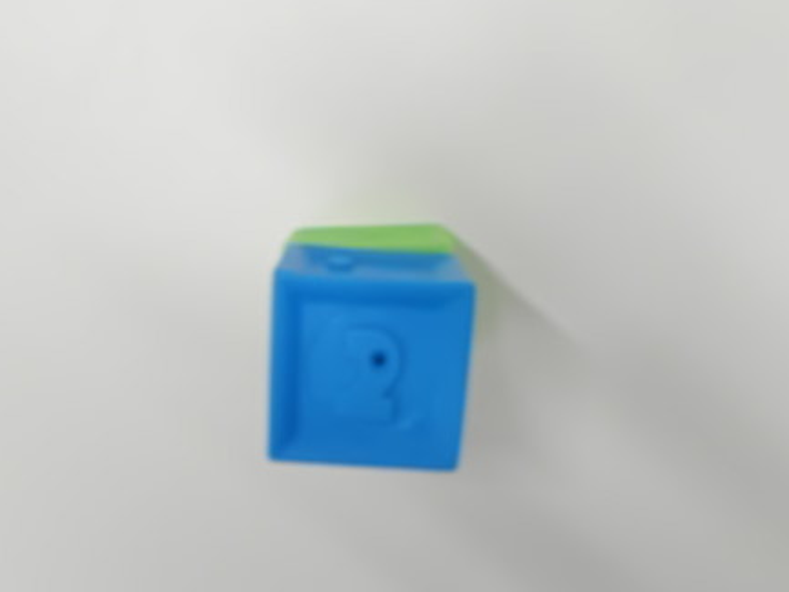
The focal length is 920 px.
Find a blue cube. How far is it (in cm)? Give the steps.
Position in the image: (374, 301)
Edge pixels: (273, 342), (468, 349)
Span in pixels = √((468 - 273)² + (349 - 342)²) = 195 px
Actual span ≈ 5.1 cm
Depth = focal length × actual span / span in pixels = 920 × 5.1 / 195 = 24.1 cm
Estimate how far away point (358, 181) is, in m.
0.33
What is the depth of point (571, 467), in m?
0.36
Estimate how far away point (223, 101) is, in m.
0.33
